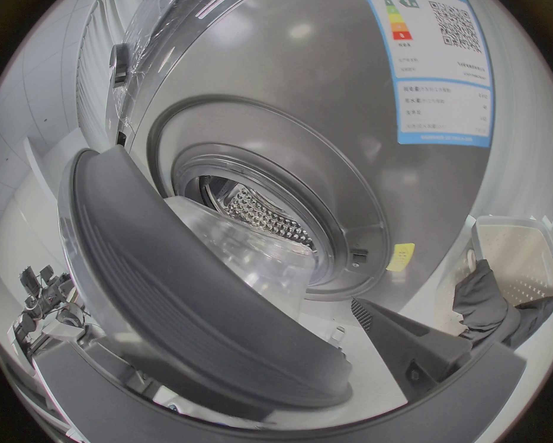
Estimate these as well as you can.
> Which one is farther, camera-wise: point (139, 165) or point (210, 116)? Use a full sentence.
In terms of distance to the camera, between point (139, 165) and point (210, 116) the larger belongs to point (139, 165).
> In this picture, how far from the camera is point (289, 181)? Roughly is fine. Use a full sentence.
Point (289, 181) sits 5 in from the camera.
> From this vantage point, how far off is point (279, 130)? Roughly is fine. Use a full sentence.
The estimated depth of point (279, 130) from the camera is 4 in.
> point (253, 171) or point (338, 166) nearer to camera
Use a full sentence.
Of point (338, 166) and point (253, 171), the one nearer the lens is point (338, 166).
